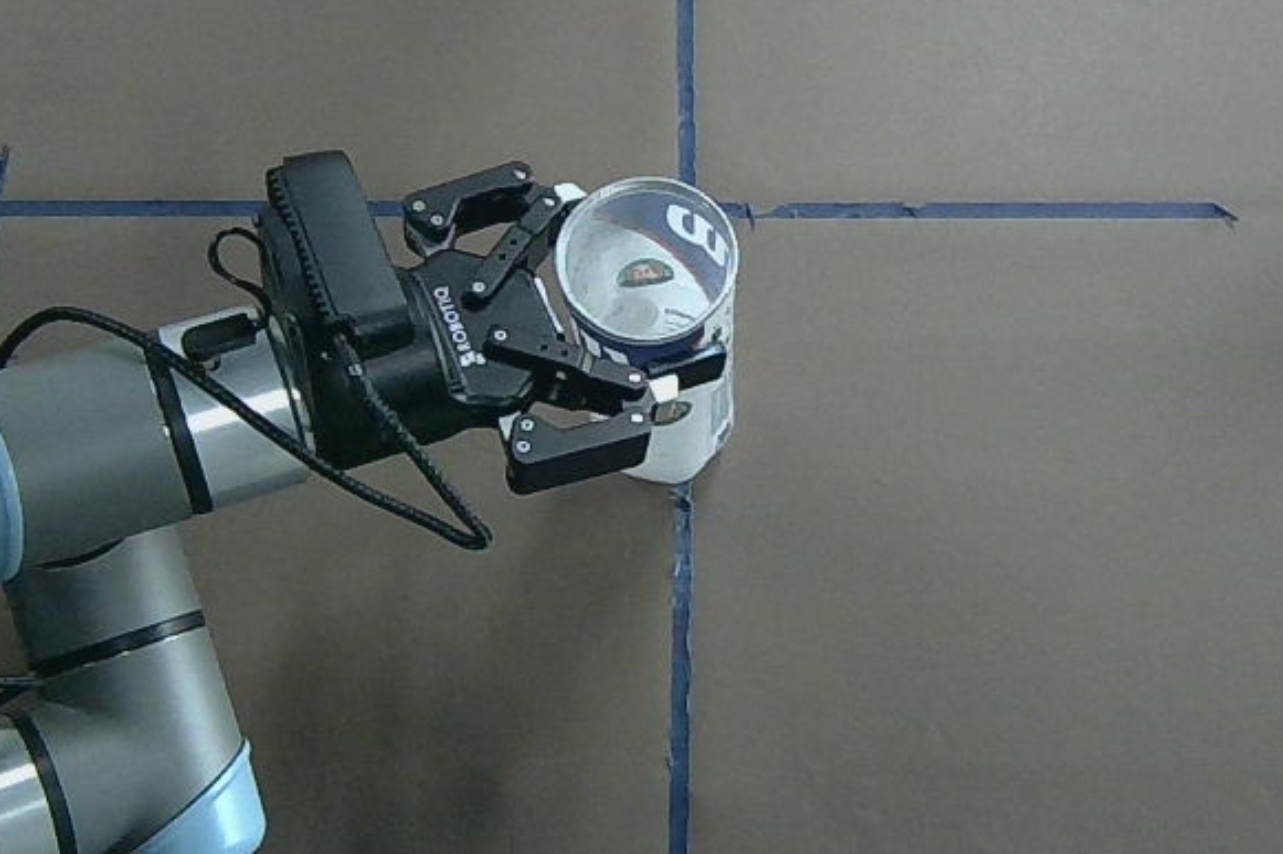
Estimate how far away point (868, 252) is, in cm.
89.1
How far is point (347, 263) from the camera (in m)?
0.544
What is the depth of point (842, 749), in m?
0.791
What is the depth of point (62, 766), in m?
0.630
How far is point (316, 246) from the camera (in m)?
0.544
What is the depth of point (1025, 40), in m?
0.940
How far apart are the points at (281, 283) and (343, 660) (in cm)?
31.5
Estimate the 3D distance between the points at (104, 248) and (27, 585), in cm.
29.7
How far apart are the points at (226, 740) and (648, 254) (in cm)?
29.1
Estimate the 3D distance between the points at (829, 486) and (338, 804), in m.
0.303
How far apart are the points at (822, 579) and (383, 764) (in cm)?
24.6
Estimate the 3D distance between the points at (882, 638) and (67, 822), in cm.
39.7
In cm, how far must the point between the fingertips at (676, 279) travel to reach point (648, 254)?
6.4
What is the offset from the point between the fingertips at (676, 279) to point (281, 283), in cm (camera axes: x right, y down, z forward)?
-13.7, 1.1, -13.1
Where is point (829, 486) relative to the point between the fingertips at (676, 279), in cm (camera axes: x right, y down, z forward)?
7.8, 10.1, 16.1
